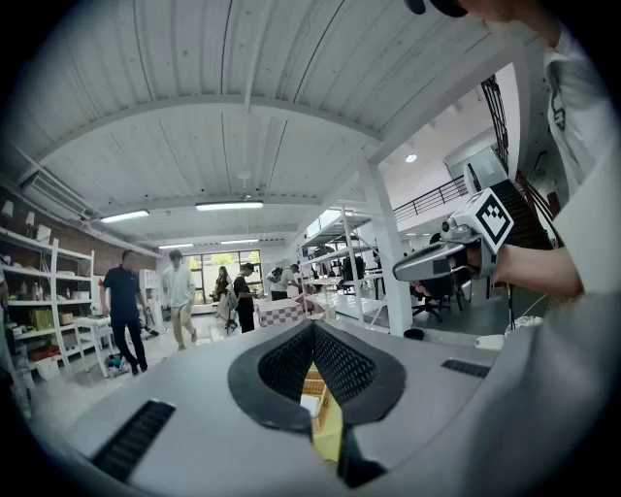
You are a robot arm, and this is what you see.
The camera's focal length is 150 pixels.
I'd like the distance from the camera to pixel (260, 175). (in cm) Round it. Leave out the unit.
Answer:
234
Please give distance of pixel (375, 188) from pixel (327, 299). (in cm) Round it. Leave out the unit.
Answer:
217
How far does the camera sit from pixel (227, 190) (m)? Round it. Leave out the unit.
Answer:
2.55
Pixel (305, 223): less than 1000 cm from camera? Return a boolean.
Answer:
True
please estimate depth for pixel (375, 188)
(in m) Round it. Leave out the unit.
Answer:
1.90
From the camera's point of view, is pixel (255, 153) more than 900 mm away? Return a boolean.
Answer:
True
